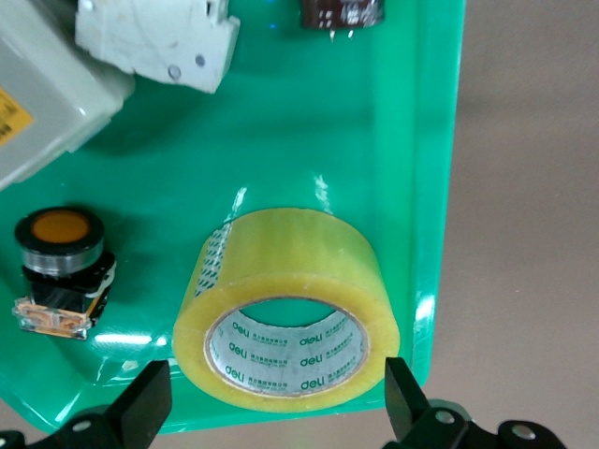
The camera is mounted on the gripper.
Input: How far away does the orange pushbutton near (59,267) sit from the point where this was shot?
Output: About 15.8 centimeters from the camera.
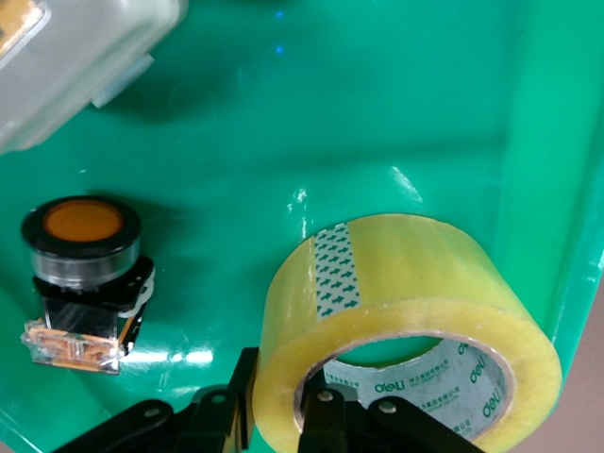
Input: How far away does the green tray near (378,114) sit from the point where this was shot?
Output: About 11.8 centimeters from the camera.
